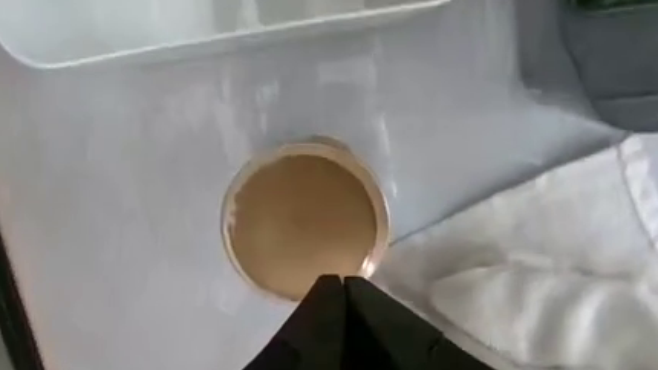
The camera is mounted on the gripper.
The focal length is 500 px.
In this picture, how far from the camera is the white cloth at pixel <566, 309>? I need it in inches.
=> approximately 9.2 in
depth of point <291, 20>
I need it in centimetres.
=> approximately 26.4 cm
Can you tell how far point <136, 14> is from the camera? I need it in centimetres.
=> approximately 26.5 cm
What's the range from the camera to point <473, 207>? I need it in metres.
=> approximately 0.276 m
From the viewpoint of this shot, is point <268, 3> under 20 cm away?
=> nope
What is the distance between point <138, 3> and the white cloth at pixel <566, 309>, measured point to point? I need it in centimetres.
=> approximately 26.4 cm
